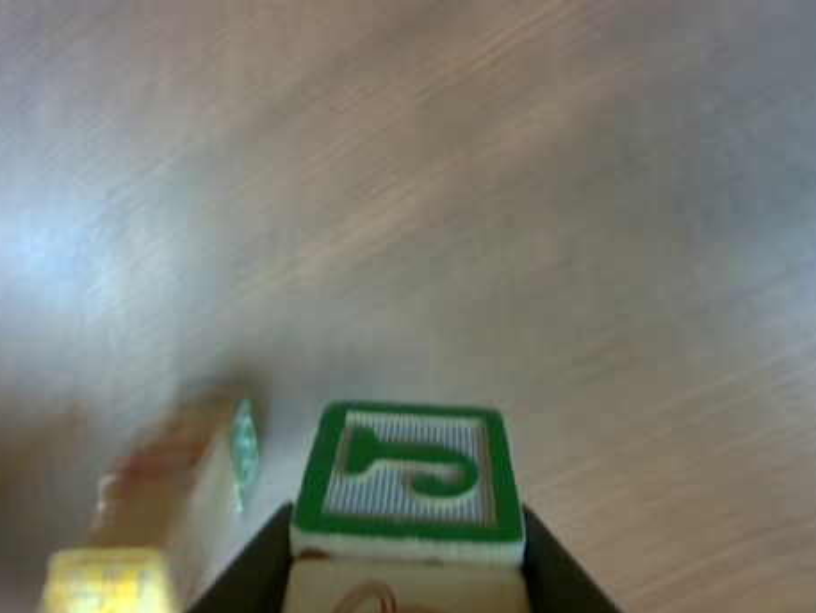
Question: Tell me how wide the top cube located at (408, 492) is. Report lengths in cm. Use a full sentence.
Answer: A gripper closing on the top cube located at (408, 492) needs an opening of about 3 centimeters.

